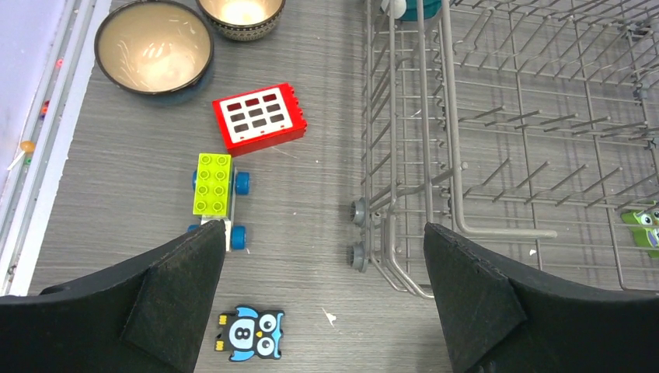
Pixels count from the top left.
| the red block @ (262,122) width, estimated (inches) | 2.7 |
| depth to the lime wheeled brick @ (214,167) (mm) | 341 |
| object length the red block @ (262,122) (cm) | 9.6 |
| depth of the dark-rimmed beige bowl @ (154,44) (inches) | 15.6 |
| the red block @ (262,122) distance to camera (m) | 0.396 |
